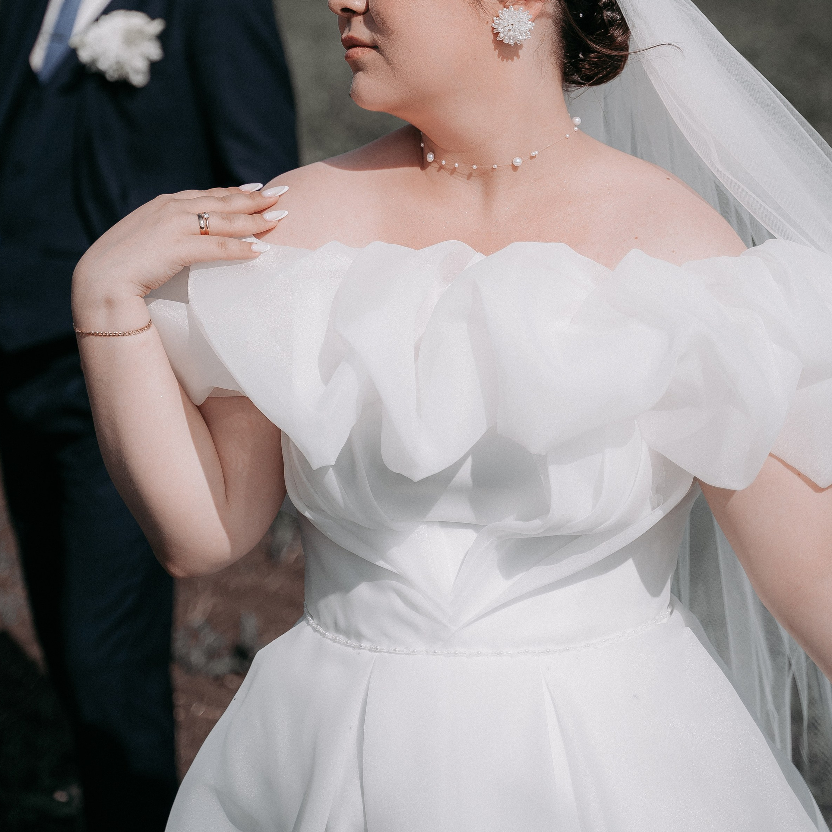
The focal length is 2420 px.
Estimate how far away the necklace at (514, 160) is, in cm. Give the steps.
Endpoints: (421, 150), (581, 130)
Real span ≈ 12.8 cm
Span in the image = sqrt((581 - 421)^2 + (150 - 130)^2) = 161 px
Distance = focal length * real span / span in the image = 2420 * 12.8 / 161 = 192.4 cm
